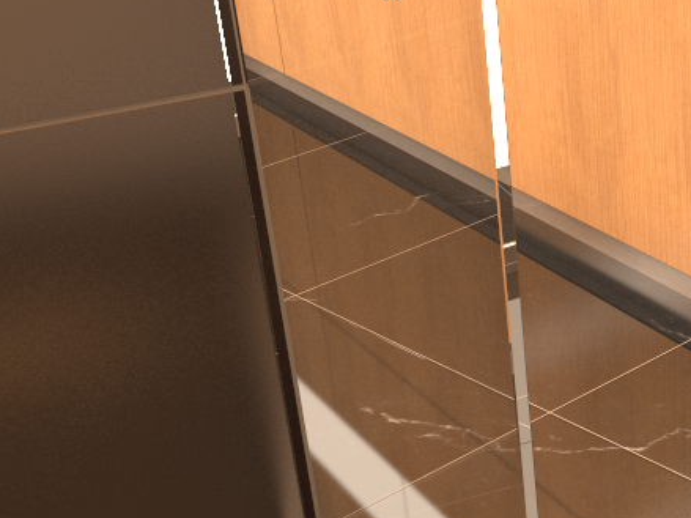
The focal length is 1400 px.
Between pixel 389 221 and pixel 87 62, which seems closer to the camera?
pixel 389 221

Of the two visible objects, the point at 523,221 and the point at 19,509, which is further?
the point at 523,221

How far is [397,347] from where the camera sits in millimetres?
1944

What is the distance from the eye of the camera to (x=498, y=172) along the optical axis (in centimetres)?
153

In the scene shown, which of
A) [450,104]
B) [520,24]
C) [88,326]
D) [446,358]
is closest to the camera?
[450,104]

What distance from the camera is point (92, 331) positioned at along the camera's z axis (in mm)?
2402

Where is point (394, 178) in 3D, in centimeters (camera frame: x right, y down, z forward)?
(6, -10, 179)

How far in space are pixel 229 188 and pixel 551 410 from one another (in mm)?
1063

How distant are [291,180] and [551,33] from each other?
172cm

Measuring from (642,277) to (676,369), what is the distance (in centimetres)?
53

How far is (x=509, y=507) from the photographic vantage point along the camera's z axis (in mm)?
1742

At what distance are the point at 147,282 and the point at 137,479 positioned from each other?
38cm

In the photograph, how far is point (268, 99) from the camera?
7.07 ft

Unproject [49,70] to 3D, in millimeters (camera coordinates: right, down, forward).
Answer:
(-457, -291, 2238)

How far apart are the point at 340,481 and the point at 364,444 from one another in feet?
0.62

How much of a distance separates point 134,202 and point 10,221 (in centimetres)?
20

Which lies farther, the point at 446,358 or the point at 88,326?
the point at 88,326

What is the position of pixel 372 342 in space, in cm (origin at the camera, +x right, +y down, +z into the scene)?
(4, 12, 203)

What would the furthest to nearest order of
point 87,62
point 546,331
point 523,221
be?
1. point 523,221
2. point 546,331
3. point 87,62

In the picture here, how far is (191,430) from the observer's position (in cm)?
251

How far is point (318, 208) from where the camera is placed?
2.08 metres

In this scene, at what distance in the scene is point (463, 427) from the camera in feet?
5.93

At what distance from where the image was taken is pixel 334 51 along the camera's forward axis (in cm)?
186
